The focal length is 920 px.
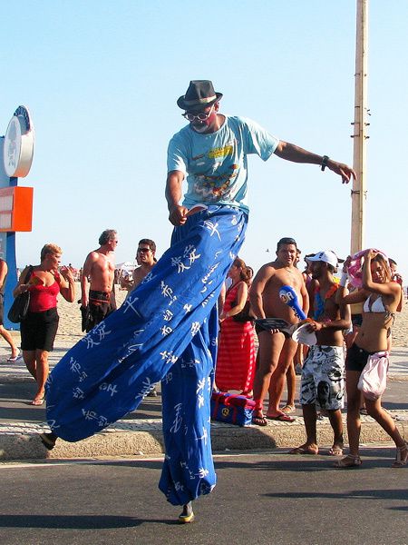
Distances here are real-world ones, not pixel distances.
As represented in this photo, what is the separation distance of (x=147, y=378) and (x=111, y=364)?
0.63ft

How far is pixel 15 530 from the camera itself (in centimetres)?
481

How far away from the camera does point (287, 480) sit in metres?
6.44

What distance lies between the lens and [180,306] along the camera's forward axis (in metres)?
4.60

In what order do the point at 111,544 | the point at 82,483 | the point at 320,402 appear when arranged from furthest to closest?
the point at 320,402 > the point at 82,483 > the point at 111,544

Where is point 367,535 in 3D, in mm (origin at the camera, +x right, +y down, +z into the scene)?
(881, 1413, 4934)

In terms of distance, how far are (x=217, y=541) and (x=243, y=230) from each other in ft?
5.38

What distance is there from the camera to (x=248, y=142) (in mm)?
5074

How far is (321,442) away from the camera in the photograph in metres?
8.46

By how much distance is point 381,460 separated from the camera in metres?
7.55

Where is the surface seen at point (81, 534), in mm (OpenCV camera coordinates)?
(-639, 1360, 4766)

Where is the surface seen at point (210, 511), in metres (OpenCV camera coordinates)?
(0.04, 1.38, 5.31)

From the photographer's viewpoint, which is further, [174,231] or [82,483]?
[82,483]

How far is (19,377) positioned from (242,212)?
685 centimetres

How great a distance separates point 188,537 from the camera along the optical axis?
4754 mm

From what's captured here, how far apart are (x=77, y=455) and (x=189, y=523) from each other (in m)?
2.44

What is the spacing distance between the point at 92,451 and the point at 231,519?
2407 millimetres

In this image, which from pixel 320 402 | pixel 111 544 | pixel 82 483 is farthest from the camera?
pixel 320 402

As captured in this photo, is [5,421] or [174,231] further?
[5,421]

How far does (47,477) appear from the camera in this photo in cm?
622

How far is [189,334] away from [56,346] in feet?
41.6

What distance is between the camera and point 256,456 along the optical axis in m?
7.54

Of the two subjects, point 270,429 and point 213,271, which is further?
point 270,429
